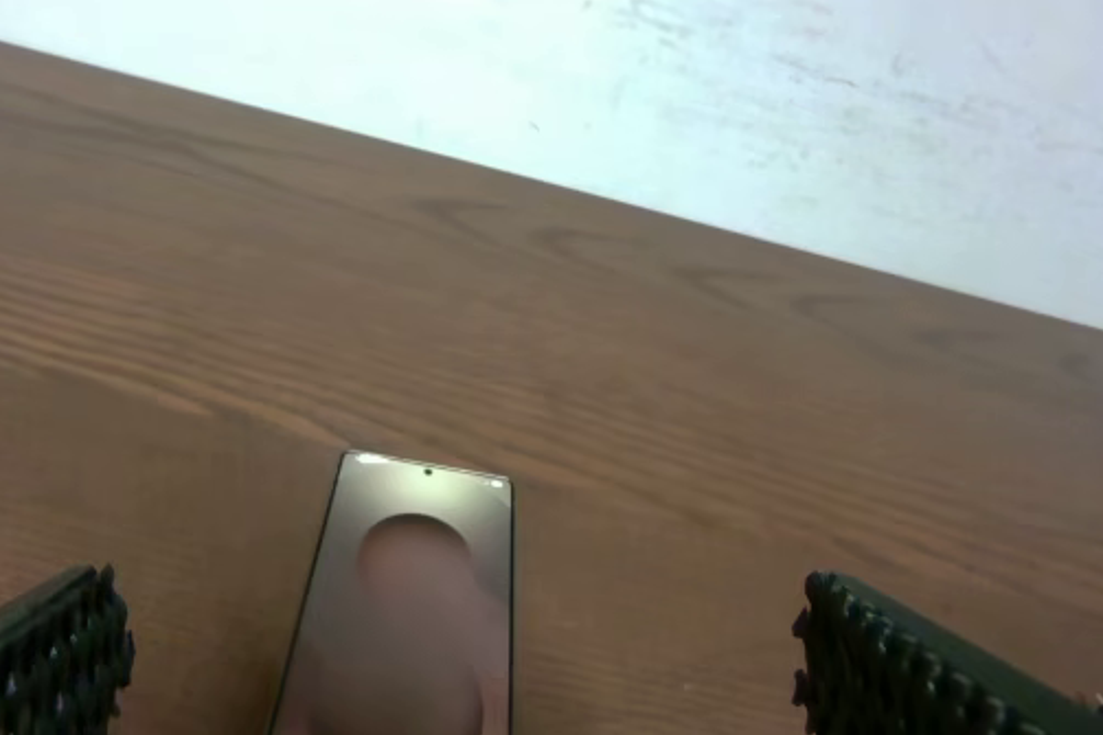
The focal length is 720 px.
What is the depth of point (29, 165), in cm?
44.1
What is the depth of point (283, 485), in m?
0.299
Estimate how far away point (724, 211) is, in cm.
61.7
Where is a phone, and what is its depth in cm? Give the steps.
Pixel: (398, 672)
Endpoints: (304, 601), (512, 606)
Span in the image = sqrt((512 - 304)^2 + (606 - 601)^2) = 208 px
Physical span: about 7.8 cm
Distance = focal length * physical span / span in the image = 720 * 7.8 / 208 = 27.0 cm
